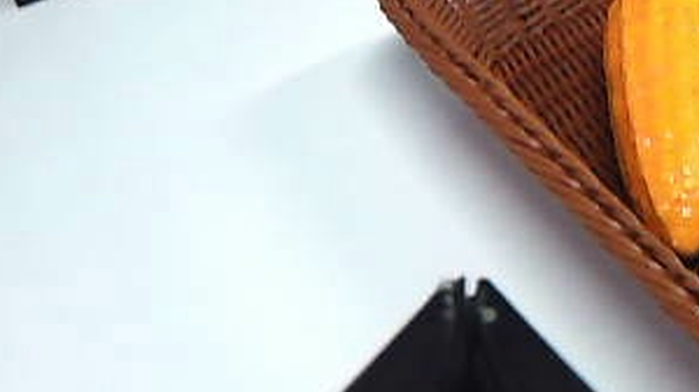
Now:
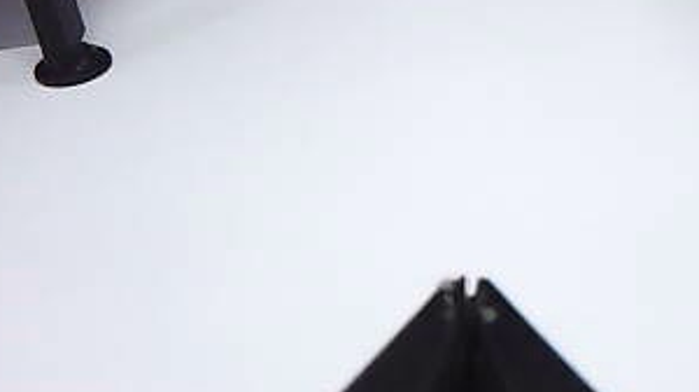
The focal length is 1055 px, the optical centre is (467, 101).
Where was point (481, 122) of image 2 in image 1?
[68, 333]
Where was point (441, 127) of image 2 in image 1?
[32, 348]
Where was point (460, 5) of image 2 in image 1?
[34, 188]
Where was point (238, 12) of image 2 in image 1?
out of view
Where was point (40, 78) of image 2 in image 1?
out of view
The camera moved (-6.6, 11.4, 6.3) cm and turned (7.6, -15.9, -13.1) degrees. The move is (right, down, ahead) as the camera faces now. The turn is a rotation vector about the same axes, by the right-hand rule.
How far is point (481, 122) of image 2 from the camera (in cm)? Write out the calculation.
Match in image 1: (68, 333)
Lens distortion: small
Corrected for the turn = (68, 333) rotated by (-7.6, 15.9, 13.1) degrees = (313, 401)
Shift in y = 401 − 122 = 279 px
Pixels from centre = 401 − 101 = 300 px
Depth = (focal length × move down − pixels from centre × move ahead) ÷ shift = (1055 × 11.4 − 300 × 6.3) ÷ 279 = (12027 − 1890) ÷ 279 = 10137 ÷ 279 = 36.3 cm
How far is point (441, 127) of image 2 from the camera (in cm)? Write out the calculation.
Match in image 1: (32, 348)
Lens distortion: small
Corrected for the turn = (32, 348) rotated by (-7.6, 15.9, 13.1) degrees = (279, 405)
Shift in y = 405 − 127 = 278 px
Pixels from centre = 405 − 101 = 304 px
Depth = (focal length × move down − pixels from centre × move ahead) ÷ shift = (1055 × 11.4 − 304 × 6.3) ÷ 278 = (12027 − 1915.2) ÷ 278 = 10111.8 ÷ 278 = 36.4 cm
